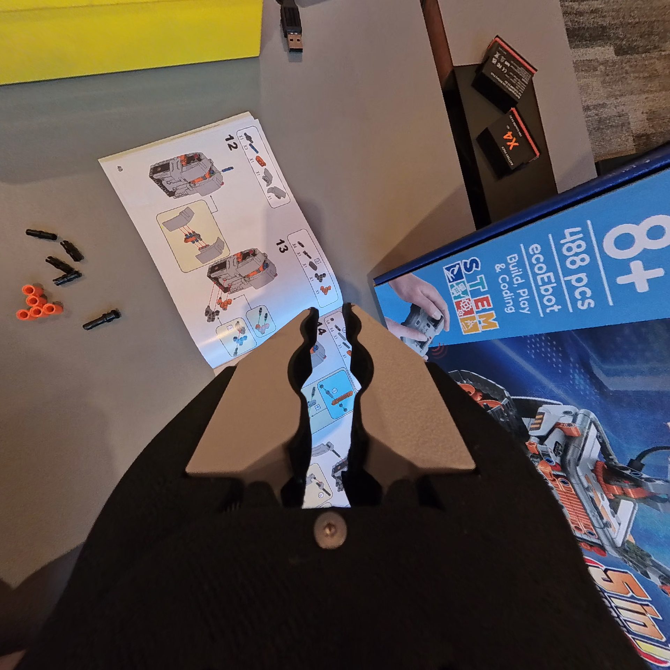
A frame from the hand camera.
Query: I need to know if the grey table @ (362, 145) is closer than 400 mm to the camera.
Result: yes
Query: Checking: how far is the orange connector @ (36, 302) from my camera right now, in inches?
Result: Depth: 8.1 in.
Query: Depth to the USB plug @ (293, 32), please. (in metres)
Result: 0.243 m.
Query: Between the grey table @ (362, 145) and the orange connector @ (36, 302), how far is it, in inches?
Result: Just about 11.6 in.
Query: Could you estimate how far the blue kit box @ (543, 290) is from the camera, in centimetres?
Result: Approximately 15.0 cm.
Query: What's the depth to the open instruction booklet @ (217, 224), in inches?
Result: Roughly 9.1 in from the viewpoint.
